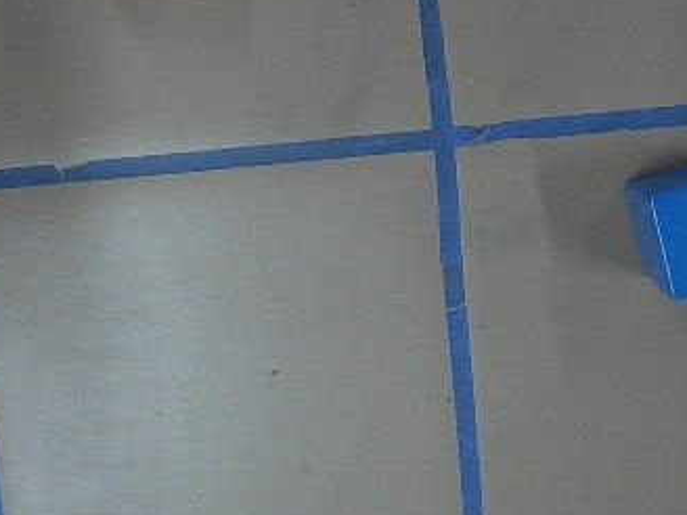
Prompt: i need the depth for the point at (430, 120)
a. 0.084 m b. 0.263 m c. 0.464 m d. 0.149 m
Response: c. 0.464 m

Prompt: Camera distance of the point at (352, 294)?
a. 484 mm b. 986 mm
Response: a. 484 mm

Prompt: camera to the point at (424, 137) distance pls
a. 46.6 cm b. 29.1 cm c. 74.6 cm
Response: a. 46.6 cm

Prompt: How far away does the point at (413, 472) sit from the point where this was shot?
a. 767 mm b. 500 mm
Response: b. 500 mm

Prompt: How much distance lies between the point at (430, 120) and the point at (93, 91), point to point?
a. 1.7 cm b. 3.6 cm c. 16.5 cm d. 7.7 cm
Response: c. 16.5 cm

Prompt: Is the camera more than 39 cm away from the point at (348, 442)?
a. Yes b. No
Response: a. Yes

